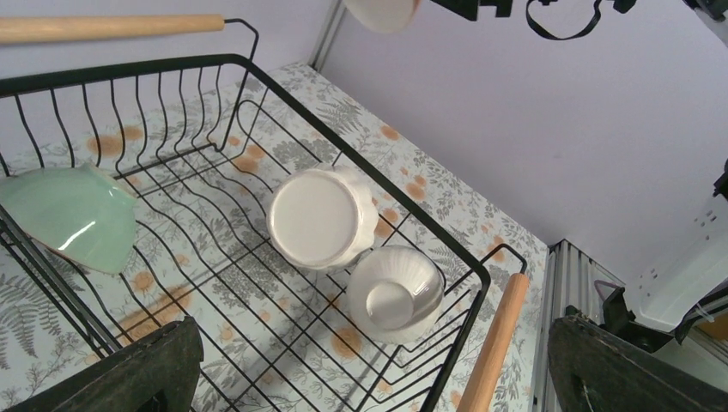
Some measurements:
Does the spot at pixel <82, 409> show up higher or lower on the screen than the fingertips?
lower
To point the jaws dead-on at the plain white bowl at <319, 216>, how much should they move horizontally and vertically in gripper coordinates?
left: 60 millimeters, down: 126 millimeters
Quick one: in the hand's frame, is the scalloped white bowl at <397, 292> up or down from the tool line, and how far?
down: 183 millimeters
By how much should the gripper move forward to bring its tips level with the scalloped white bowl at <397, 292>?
253 millimeters
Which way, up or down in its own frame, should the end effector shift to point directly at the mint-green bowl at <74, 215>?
down
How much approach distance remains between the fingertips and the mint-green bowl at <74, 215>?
197 millimeters
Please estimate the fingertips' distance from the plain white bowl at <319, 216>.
349 millimeters
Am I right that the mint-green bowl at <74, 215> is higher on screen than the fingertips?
yes
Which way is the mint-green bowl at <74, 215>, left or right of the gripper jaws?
left
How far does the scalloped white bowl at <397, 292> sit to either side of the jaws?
right: 29 millimeters
